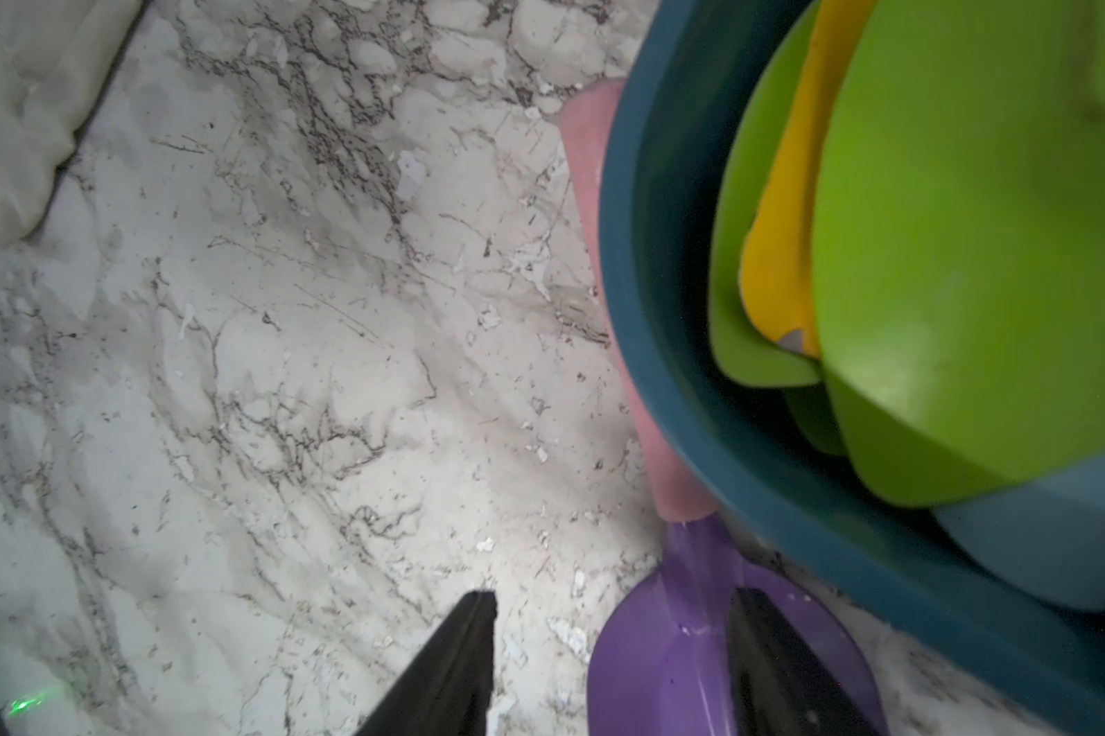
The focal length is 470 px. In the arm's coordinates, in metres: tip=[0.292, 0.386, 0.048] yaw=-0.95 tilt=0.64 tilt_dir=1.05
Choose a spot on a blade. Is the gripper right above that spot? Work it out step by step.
Blade: at (658, 664)
Where the gripper would land: (638, 571)
Offset right in the image ≈ 0.005 m
Offset up in the image ≈ -0.022 m
Image right, in the arm's axes = (cos(yaw), sin(yaw)) = (cos(-0.95), sin(-0.95)) = (0.582, -0.813)
Image up, in the arm's axes = (-sin(yaw), cos(yaw)) = (0.813, 0.582)
Move = offset right × image right + offset up × image up = 0.005 × (0.582, -0.813) + (-0.022) × (0.813, 0.582) = (-0.015, -0.017) m
Target = tip + move = (0.292, 0.386) + (-0.015, -0.017) = (0.277, 0.369) m
Distance to move = √((-0.015)² + (-0.017)²) = 0.023 m
Lined up (within 0.02 m)? 0.023 ≥ 0.02, so no
